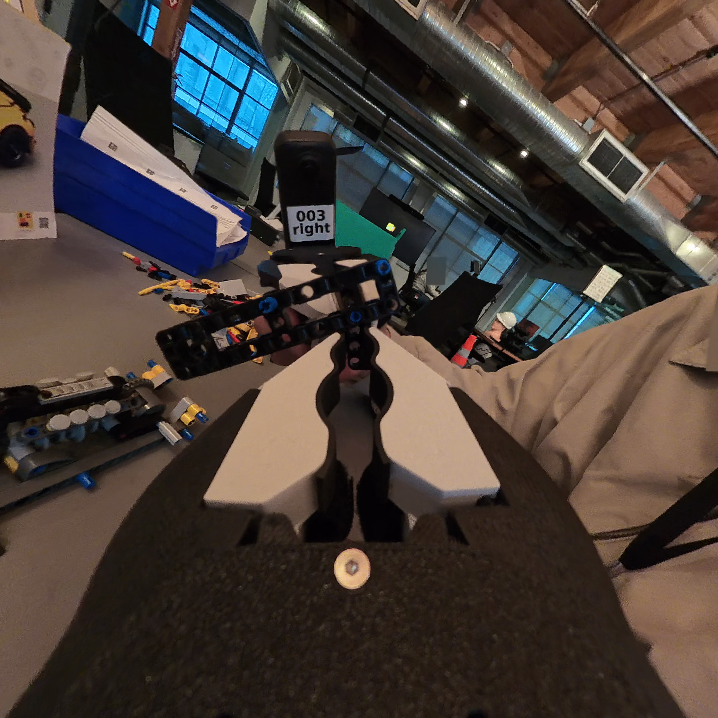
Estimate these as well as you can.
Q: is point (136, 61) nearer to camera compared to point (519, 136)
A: yes
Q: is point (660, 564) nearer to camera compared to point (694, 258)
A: yes
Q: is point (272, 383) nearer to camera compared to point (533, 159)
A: yes
